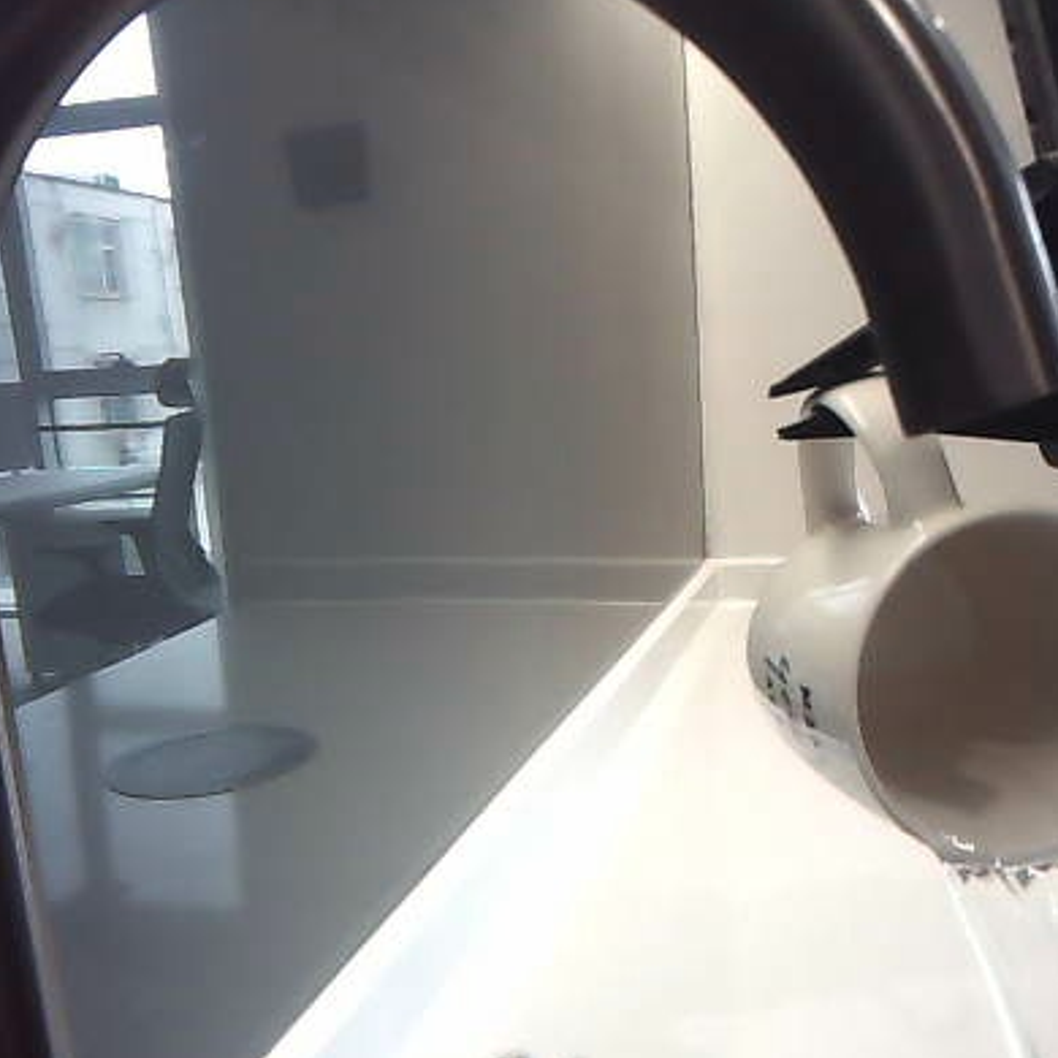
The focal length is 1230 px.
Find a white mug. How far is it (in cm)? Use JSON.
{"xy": [961, 660], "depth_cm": 33.5}
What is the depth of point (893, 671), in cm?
33.4
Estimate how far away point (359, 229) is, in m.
0.567
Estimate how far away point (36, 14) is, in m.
0.174
